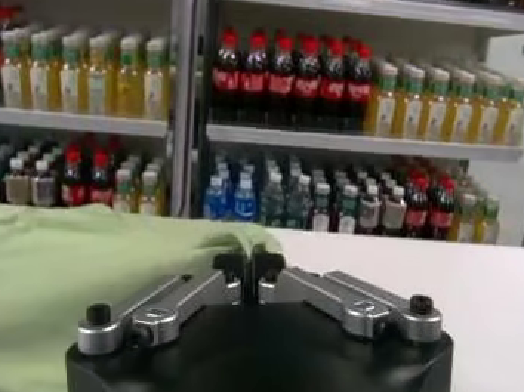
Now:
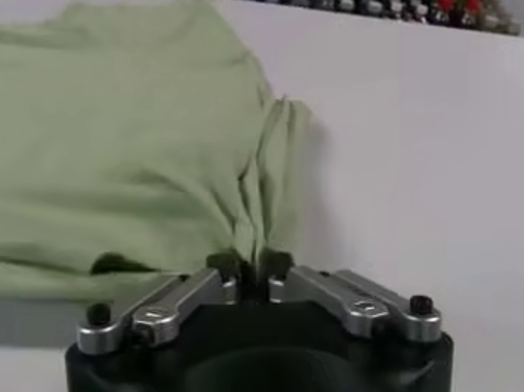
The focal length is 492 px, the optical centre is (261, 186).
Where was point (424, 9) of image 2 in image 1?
[400, 191]
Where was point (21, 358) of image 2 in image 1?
out of view
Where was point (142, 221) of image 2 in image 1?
out of view
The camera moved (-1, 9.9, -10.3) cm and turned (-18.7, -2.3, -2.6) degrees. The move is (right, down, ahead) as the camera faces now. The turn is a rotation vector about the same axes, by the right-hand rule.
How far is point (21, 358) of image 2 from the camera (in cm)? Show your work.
Match in image 1: out of view, so can't triangulate
Estimated depth: about 23.4 cm
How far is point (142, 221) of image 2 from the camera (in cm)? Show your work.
Match in image 1: out of view, so can't triangulate
Estimated depth: about 27.5 cm
